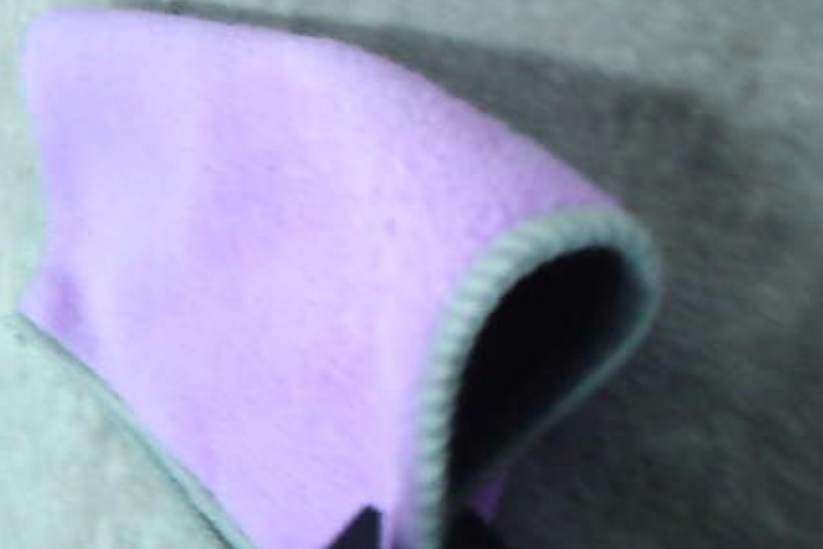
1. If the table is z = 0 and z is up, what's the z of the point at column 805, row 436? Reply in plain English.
It's 0.0 cm up.
